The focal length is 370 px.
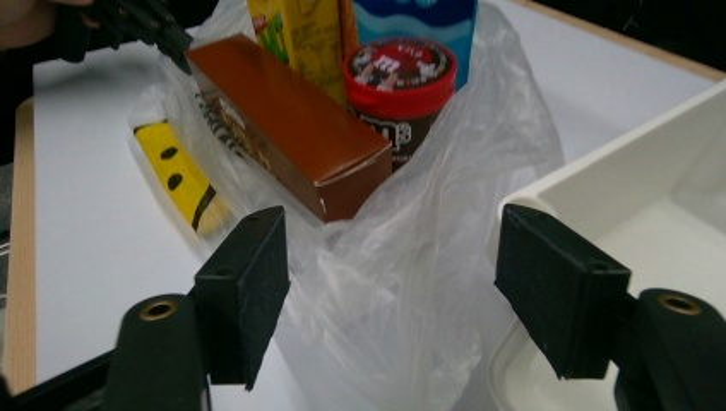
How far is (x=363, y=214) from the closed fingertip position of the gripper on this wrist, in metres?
0.08

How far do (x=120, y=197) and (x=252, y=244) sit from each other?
0.734ft

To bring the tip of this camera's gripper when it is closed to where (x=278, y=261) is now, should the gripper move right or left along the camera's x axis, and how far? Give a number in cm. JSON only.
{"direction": "left", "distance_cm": 2.9}

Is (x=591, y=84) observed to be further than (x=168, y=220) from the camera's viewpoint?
Yes

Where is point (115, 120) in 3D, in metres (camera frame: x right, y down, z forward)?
(-0.209, -0.072, 0.313)

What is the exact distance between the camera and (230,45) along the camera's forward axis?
10.89 inches

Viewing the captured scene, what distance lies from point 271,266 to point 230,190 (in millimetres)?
146

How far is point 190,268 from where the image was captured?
0.696 ft

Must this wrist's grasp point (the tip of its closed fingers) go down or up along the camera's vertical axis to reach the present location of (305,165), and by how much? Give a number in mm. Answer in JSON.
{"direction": "up", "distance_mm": 26}

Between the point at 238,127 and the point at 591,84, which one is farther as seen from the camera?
the point at 591,84

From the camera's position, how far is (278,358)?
0.570 ft

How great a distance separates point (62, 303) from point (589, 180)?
26.6cm

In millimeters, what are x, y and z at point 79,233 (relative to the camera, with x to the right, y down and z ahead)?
(-178, 18, 233)

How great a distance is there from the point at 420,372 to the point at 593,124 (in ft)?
0.77

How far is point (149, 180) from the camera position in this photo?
262 mm

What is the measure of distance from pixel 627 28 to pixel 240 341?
1987 mm

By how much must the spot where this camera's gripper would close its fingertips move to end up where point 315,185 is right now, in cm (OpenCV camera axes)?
(-3.1, -1.6, 6.4)

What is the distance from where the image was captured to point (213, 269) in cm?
6.9

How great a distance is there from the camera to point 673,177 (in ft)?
0.69

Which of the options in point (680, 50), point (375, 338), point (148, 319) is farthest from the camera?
point (680, 50)

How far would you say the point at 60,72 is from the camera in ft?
1.22

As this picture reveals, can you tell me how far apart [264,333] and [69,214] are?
23.8 cm

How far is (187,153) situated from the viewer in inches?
9.43

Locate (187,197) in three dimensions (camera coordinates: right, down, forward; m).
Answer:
(-0.103, -0.005, 0.218)

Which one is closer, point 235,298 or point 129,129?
point 235,298

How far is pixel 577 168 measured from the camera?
136 mm

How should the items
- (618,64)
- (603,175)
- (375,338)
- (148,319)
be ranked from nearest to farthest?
(148,319) → (603,175) → (375,338) → (618,64)
